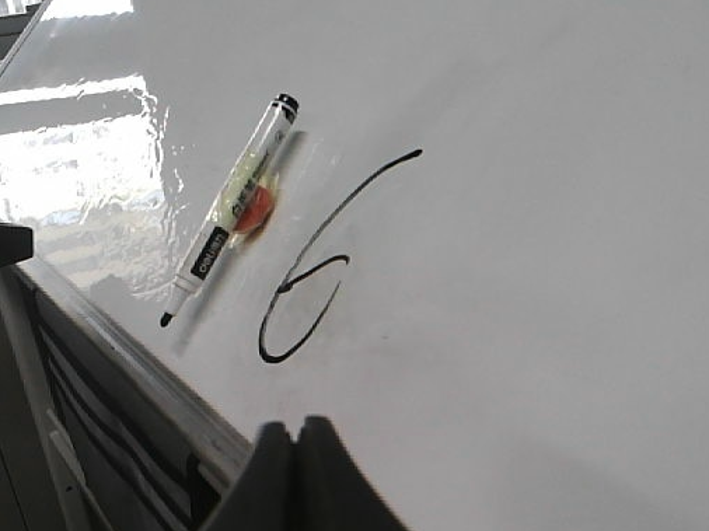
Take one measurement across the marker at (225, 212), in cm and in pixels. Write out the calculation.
Physical size: about 13.8 cm
Endpoints: (162, 326), (289, 97)
Size in pixels = sqrt((289 - 162)^2 + (326 - 97)^2) = 262 px
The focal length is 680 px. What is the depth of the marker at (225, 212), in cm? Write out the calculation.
Distance = focal length * physical size / size in pixels = 680 * 13.8 / 262 = 35.8 cm
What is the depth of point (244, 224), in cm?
36.5
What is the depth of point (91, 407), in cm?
58.1
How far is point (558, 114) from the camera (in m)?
0.28
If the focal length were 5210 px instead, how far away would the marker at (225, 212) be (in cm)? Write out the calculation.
Distance = focal length * physical size / size in pixels = 5210 * 13.8 / 262 = 274.4 cm
